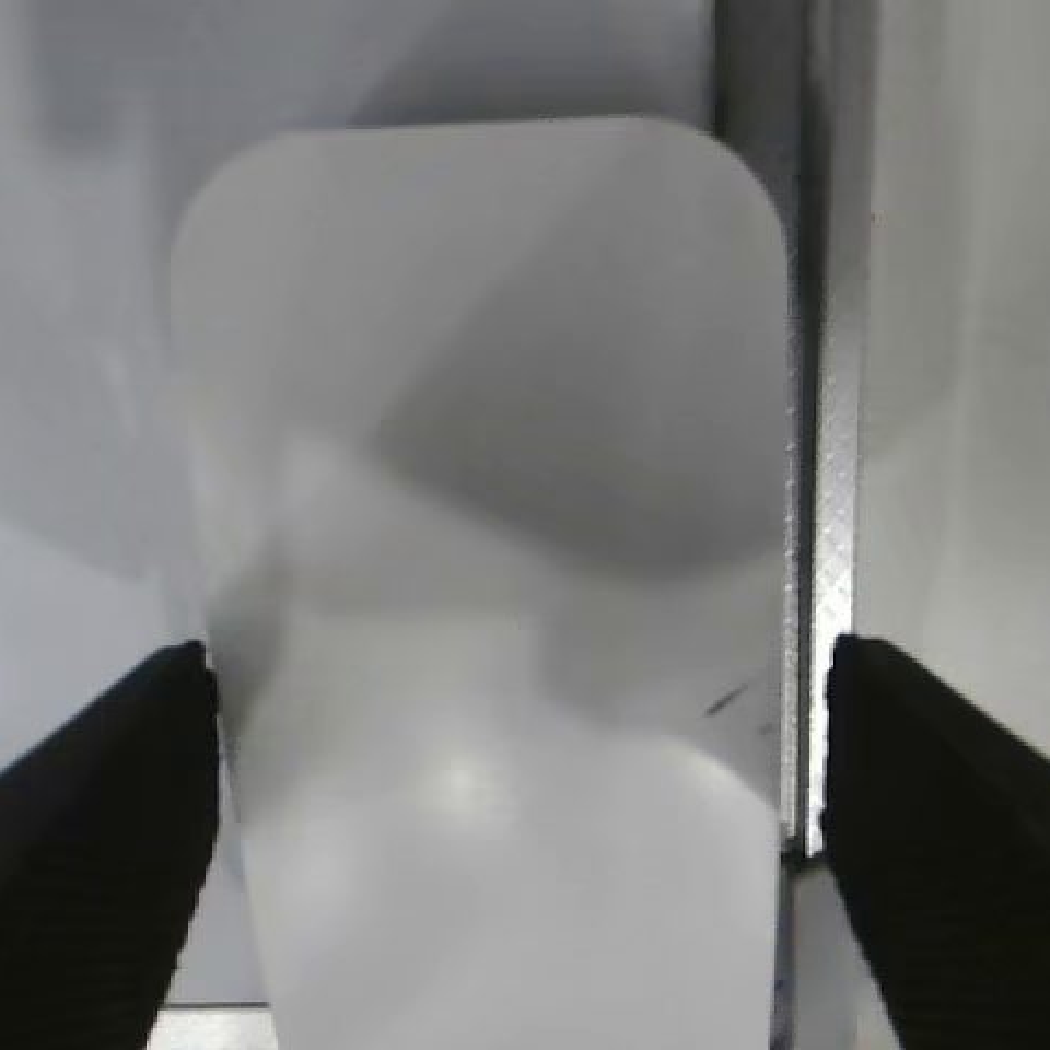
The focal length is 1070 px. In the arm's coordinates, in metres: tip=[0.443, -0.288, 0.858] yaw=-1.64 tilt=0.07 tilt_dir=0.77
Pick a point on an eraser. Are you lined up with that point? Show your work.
Eraser: pixel (477, 436)
Spot straight below the gripper: (515, 710)
Error right in the picture: about -0.004 m
Error up in the picture: about 0.032 m
Picture right, in the arm's axes = (cos(yaw), sin(yaw)) = (cos(-1.64), sin(-1.64)) = (-0.069, -0.998)
Picture up, in the arm's axes = (-sin(yaw), cos(yaw)) = (0.998, -0.069)
Move = error right * picture right + error up * picture up = -0.004 * (-0.069, -0.998) + 0.032 * (0.998, -0.069) = (0.032, 0.002) m
New position = tip + move = (0.443, -0.288) + (0.032, 0.002) = (0.475, -0.286) m
Distance to move = sqrt(0.032^2 + 0.002^2) = 0.032 m
Lined up (within 0.02 m)? 0.032 >= 0.02, so no
